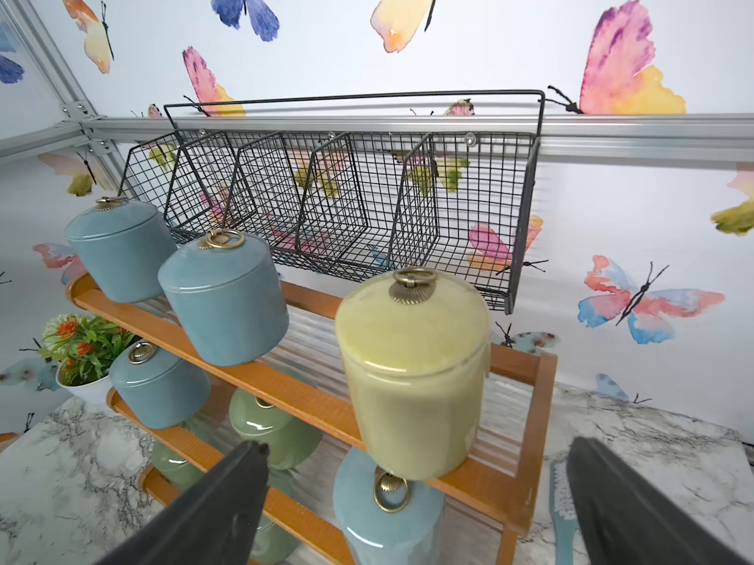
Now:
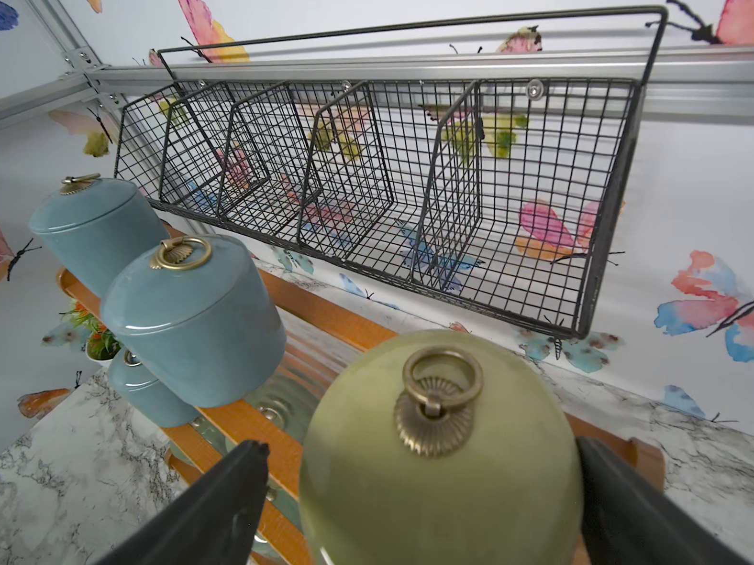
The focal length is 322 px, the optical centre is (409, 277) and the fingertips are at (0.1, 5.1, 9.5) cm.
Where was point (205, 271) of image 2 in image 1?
[240, 251]
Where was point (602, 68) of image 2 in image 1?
[512, 126]
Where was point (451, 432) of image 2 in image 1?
[421, 293]
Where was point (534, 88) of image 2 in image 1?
[469, 138]
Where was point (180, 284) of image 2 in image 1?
[223, 258]
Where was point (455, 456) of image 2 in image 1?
[423, 303]
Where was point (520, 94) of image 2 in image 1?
[461, 142]
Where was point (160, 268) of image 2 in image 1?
[208, 248]
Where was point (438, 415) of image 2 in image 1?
[413, 286]
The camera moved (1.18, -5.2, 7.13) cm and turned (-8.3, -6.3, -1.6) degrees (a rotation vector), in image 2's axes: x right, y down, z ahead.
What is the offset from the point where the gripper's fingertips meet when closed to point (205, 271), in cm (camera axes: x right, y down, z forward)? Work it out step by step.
In image 1: (240, 251)
Lens distortion: small
Corrected for the turn = (240, 251) rotated by (8.3, 6.3, 1.6) degrees = (281, 201)
Parallax in x = 281 - 205 = 76 px
Pixels from centre = 281 - 409 = -128 px
Depth = (focal length × move right - pixels from centre × move ahead) / parallax = (322 × 1.18 - (-128) × 7.13) / 76 = (379.96 - (-912.64)) / 76 = 1292.6 / 76 = 17.0 cm
Right of the camera = (x - centre x) × depth / focal length = (205 - 409) × 17.0 / 322 = -10.8 cm
Down from the camera = (y - centre y) × depth / focal length = (271 - 277) × 17.0 / 322 = -0.3 cm
From the fingertips = (right, down, depth) - fingertips = (-10.8, -0.3, 17.0) - (0.1, 5.1, 9.5) = (-10.9, -5.4, 7.5) cm
Would closing now pinch that exact spot? no
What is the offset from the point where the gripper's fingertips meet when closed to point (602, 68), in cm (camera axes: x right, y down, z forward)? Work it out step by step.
In image 1: (512, 126)
Lens distortion: small
Corrected for the turn = (512, 126) rotated by (8.3, 6.3, 1.6) degrees = (569, 60)
Parallax in x = 569 - 602 = -33 px
Pixels from centre = 569 - 409 = 160 px
Depth = (focal length × move right - pixels from centre × move ahead) / parallax = (322 × 1.18 - 160 × 7.13) / (-33) = (379.96 - 1140.8) / (-33) = -760.84 / (-33) = 23.1 cm
Right of the camera ≈ 13.9 cm
Down from the camera ≈ -14.0 cm
From the fingertips = (right, down, depth) - fingertips = (13.9, -14.0, 23.1) - (0.1, 5.1, 9.5) = (13.8, -19.1, 13.6) cm
Would closing now pinch that exact spot? no
